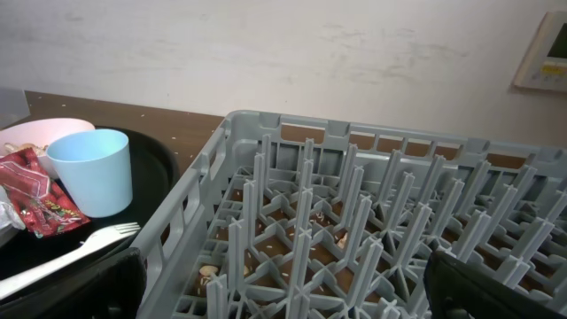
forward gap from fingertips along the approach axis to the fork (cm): 16.9
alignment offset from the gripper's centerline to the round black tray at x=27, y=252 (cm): 25.7 left / 13.3 down
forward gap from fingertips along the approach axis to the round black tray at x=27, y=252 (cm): 14.8
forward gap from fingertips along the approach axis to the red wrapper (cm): 18.3
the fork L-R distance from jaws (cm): 18.1 left
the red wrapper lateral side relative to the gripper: left
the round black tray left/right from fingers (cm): 25.7 left
